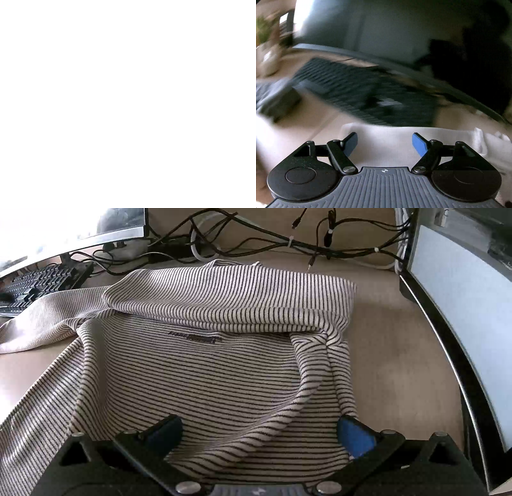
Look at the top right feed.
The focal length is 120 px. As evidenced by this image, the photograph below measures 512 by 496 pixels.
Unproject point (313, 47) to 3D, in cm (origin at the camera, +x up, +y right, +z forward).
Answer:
(19.9, -24.3, 32.1)

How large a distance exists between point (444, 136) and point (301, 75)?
40.2 centimetres

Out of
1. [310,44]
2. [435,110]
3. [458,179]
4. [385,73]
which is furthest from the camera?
[310,44]

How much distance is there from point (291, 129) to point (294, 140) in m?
0.029

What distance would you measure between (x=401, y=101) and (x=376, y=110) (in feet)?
0.185

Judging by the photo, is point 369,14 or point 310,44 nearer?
point 369,14

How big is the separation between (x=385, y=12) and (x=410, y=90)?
0.196 m

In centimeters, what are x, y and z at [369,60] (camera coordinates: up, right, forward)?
(11.6, -3.8, 28.7)

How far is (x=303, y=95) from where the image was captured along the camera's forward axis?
10.19 inches

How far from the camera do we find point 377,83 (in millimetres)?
275

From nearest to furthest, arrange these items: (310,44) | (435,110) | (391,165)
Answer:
(391,165) < (435,110) < (310,44)

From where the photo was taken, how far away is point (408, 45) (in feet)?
0.772

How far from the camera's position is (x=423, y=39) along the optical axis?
0.709 ft

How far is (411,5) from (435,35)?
0.087 metres

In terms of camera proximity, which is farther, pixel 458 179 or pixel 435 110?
pixel 435 110

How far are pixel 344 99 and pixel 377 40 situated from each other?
0.527 ft

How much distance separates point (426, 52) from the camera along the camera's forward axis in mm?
227

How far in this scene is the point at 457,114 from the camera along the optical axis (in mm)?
310

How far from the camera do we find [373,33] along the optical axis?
251mm

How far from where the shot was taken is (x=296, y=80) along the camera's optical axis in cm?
27.0

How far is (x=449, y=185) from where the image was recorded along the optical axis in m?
0.040

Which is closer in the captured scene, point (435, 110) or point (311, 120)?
point (311, 120)

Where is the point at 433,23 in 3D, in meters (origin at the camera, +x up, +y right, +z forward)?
(0.172, 0.103, 0.187)
